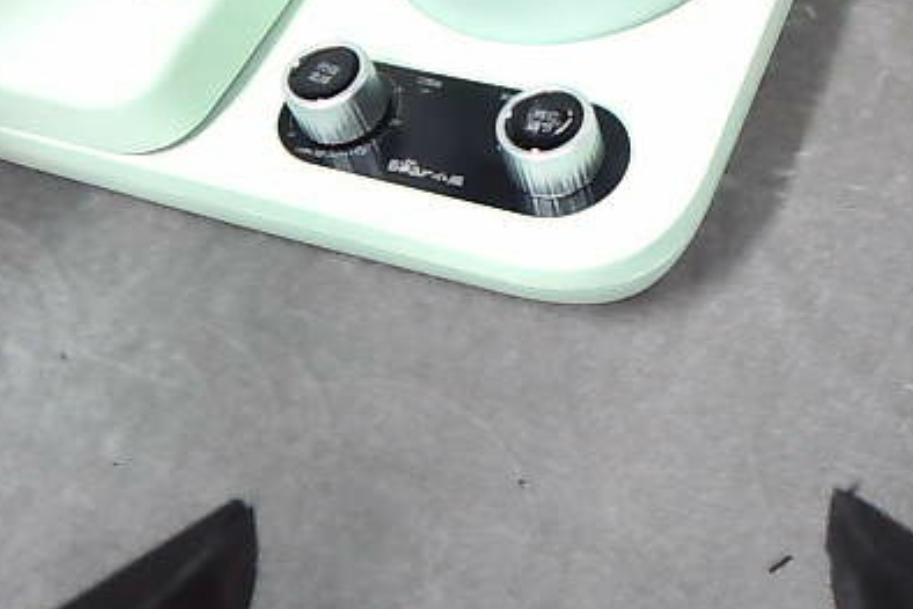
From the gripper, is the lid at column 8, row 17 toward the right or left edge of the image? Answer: Left.
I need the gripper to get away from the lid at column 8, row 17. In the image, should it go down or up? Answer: Down.
